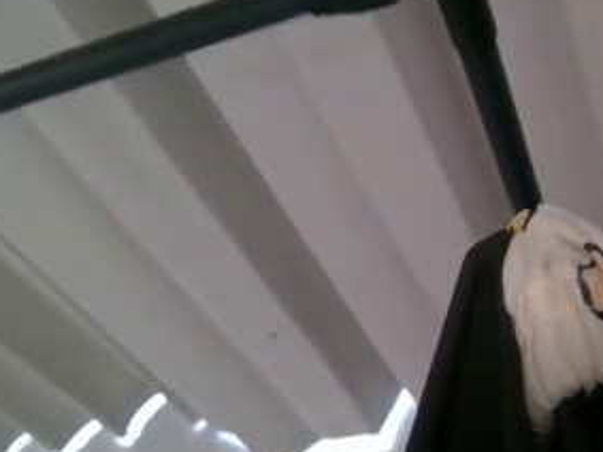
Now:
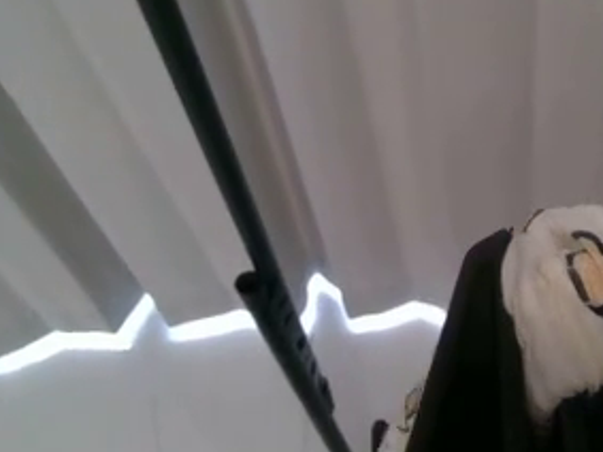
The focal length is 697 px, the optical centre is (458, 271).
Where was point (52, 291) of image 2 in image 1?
[320, 399]
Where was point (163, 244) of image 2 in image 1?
[417, 349]
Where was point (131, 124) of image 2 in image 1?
[390, 242]
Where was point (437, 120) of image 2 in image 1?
out of view
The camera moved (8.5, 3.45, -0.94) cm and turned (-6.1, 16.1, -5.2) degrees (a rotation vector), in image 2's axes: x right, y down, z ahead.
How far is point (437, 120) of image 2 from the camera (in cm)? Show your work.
Same point in image 1: out of view, so can't triangulate
Estimated depth ≈ 100.7 cm
